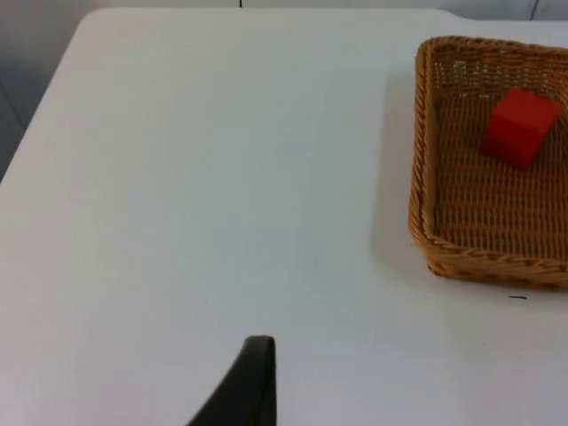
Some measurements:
[request] Someone facing the camera is told to glance toward the cube at (x=519, y=127). With 12 o'clock straight ahead, should they glance nearer 3 o'clock or 9 o'clock?
[reply] 9 o'clock
[request] Is the horizontal gap from the basket at (x=417, y=186) to the right edge bigger than half the image width?
[reply] no
